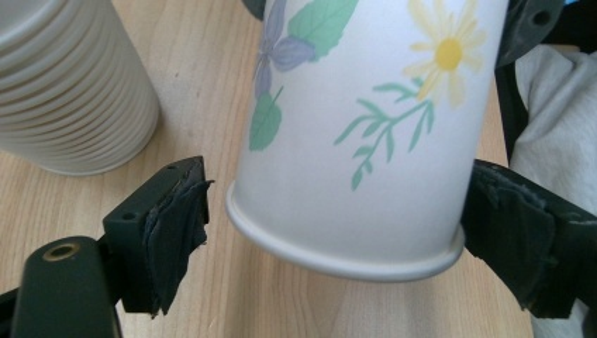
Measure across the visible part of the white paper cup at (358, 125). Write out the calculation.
Real size ~ 4.7 cm
Opposite edges: (252, 106), (475, 147)
Size in pixels = sqrt((475 - 252)**2 + (147 - 106)**2) = 227 px
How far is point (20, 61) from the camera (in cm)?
8.1
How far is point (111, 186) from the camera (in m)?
0.159
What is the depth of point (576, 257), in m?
0.062
